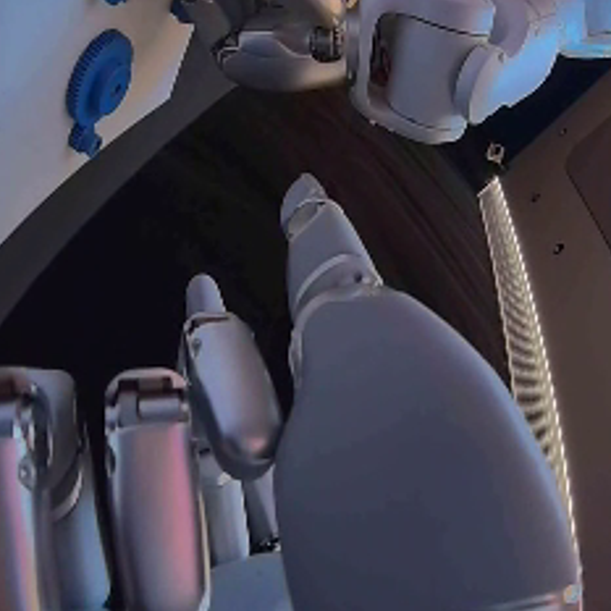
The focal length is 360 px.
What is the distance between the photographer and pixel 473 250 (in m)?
2.140

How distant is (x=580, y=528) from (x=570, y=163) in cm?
195.4

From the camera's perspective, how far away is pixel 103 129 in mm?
281

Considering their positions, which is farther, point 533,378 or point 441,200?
point 441,200

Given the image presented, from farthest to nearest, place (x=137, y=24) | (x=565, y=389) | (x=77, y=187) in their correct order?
(x=565, y=389)
(x=77, y=187)
(x=137, y=24)

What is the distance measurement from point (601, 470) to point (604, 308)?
68.3cm

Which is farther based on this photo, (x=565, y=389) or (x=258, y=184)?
(x=565, y=389)

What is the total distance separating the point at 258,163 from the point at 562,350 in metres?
1.666

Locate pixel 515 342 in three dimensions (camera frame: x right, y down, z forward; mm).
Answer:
(1244, 156, 1876)

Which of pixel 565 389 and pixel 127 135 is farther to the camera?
pixel 565 389

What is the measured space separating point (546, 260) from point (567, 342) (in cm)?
53.7

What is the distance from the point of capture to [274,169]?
1.017 metres

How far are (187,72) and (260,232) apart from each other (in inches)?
18.35

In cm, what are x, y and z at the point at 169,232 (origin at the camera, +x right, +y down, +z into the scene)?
(-26.6, -11.8, 66.0)

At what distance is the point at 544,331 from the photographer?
1.719m

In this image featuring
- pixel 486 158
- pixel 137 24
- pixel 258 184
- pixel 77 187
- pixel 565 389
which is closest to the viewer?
pixel 137 24

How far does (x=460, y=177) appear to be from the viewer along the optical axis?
267.0 centimetres

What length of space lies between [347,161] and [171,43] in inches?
46.33

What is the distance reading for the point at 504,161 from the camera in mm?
2598

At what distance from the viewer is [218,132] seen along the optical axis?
902mm

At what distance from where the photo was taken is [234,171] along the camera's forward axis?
886 millimetres

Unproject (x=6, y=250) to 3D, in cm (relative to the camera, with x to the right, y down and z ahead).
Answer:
(-24.4, -4.1, 22.9)

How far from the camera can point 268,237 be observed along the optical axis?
87.3 cm
